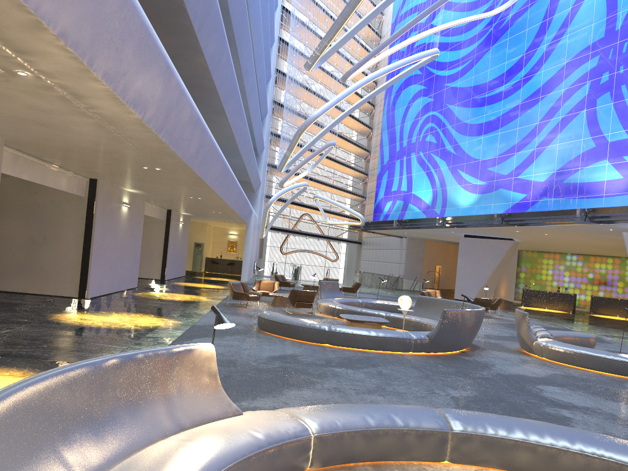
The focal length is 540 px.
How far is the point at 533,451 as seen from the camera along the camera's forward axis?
15.8ft

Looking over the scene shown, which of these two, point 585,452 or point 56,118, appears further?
point 56,118

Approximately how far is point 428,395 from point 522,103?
940 inches

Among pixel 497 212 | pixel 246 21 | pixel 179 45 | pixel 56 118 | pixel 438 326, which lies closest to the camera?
pixel 56 118

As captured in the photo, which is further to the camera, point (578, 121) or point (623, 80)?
point (578, 121)

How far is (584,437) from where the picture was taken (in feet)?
15.9

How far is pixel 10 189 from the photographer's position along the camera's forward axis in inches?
604

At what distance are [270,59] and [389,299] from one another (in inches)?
714

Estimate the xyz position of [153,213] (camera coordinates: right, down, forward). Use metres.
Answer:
(-7.06, -1.78, 23.93)

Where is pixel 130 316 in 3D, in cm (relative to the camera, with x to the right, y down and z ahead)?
(-436, 147, 1290)

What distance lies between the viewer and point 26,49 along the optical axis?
5.02m

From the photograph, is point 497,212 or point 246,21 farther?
point 497,212

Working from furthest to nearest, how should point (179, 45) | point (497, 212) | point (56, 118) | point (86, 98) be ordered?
point (497, 212), point (179, 45), point (56, 118), point (86, 98)

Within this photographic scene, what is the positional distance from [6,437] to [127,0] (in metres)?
4.38

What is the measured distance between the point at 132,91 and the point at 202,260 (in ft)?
106

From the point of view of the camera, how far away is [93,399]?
347 cm

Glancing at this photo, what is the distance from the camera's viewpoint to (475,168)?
101 ft

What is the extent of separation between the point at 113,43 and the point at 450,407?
5881mm

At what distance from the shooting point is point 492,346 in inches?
532

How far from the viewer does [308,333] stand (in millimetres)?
11207

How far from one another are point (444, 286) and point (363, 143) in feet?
62.1

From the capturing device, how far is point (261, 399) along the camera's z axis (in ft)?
21.8

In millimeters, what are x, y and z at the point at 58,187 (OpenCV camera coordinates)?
(-6390, -1669, 13598)
